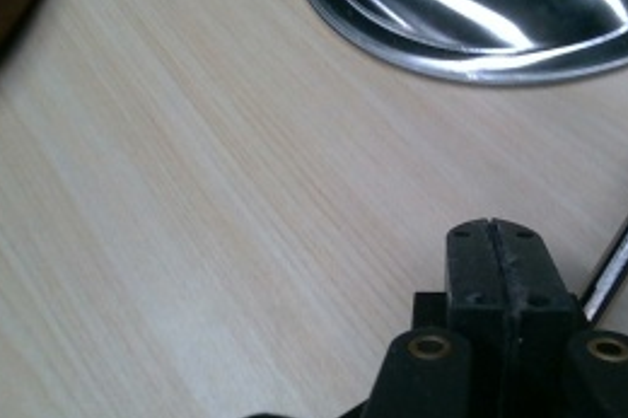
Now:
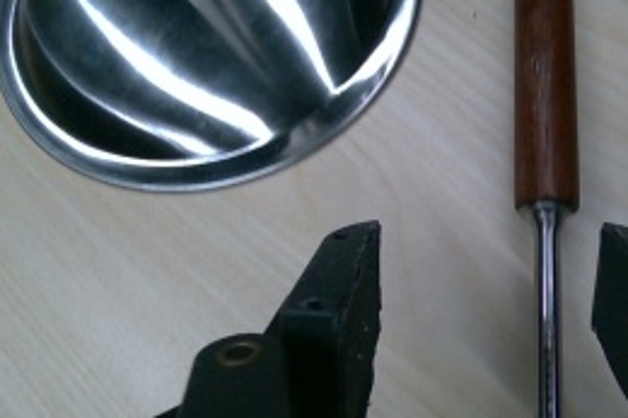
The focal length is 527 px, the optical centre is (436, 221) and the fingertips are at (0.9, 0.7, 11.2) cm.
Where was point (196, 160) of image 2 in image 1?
[526, 50]
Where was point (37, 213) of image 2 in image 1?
[336, 102]
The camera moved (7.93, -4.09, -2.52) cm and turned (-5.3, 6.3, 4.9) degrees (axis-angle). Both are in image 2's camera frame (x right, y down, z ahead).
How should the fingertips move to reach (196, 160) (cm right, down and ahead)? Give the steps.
In image 1: (526, 50)
Lens distortion: small
Without the rotation = (526, 50) rotated by (5.3, -6.3, -4.9) degrees = (452, -8)
Shift in x = 452 - 196 = 256 px
Pixels from centre = 452 - 436 = 16 px
Depth = (focal length * move right - pixels from centre * move ahead) / shift = (527 * 7.93 - 16 * (-2.52)) / 256 = (4179.11 - (-40.32)) / 256 = 4219.43 / 256 = 16.5 cm
Right of the camera = (x - centre x) * depth / focal length = (196 - 436) * 16.5 / 527 = -7.5 cm
Down from the camera = (y - centre y) * depth / focal length = (160 - 221) * 16.5 / 527 = -1.9 cm
Offset = (right, down, depth) - fingertips = (-7.5, -1.9, 16.5) - (0.9, 0.7, 11.2) = (-8.4, -2.6, 5.3) cm
Between the fingers? no
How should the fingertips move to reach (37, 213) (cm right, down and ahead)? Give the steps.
In image 1: (336, 102)
Lens distortion: small
Without the rotation = (336, 102) rotated by (5.3, -6.3, -4.9) degrees = (258, 57)
Shift in x = 258 - 37 = 221 px
Pixels from centre = 258 - 436 = -178 px
Depth = (focal length * move right - pixels from centre * move ahead) / shift = (527 * 7.93 - (-178) * (-2.52)) / 221 = (4179.11 - 448.56) / 221 = 3730.55 / 221 = 16.9 cm
Right of the camera = (x - centre x) * depth / focal length = (37 - 436) * 16.9 / 527 = -12.8 cm
Down from the camera = (y - centre y) * depth / focal length = (213 - 221) * 16.9 / 527 = -0.3 cm
Offset = (right, down, depth) - fingertips = (-12.8, -0.3, 16.9) - (0.9, 0.7, 11.2) = (-13.7, -1.0, 5.7) cm
Between the fingers? no
